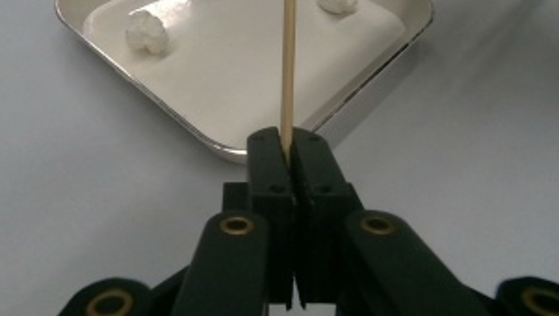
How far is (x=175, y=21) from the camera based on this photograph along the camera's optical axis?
20.5 centimetres

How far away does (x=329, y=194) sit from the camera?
0.253ft

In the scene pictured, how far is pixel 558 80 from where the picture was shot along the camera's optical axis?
211 millimetres

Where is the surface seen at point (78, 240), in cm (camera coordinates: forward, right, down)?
(13.6, -7.0, 2.9)

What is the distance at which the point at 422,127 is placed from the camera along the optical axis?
184mm

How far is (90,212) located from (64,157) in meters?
0.029

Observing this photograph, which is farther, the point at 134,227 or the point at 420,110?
the point at 420,110

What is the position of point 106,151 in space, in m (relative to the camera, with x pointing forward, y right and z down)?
(0.157, -0.070, -0.003)

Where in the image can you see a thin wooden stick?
(290,26)

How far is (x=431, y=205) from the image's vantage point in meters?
0.162

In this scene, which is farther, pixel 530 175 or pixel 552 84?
pixel 552 84

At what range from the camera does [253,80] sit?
186 mm

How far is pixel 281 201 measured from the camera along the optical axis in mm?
77

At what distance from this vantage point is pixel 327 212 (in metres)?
0.077

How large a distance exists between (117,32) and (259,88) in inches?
3.16

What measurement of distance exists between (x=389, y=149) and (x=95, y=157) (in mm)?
121

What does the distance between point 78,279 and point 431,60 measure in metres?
0.188

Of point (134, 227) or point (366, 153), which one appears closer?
point (134, 227)
